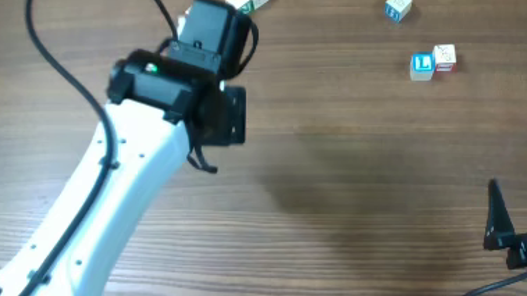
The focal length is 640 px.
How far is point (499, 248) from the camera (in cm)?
71.1
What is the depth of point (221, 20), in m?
0.573
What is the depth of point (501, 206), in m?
0.706
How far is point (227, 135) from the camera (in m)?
0.698
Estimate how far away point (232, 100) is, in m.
0.699
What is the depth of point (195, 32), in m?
0.575
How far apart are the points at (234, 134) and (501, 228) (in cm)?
30.8
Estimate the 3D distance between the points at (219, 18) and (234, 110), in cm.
14.4
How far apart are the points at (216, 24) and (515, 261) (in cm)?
40.9
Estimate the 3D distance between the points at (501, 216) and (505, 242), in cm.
3.0
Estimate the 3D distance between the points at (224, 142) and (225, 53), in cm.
13.1
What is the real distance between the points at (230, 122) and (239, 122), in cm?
1.1
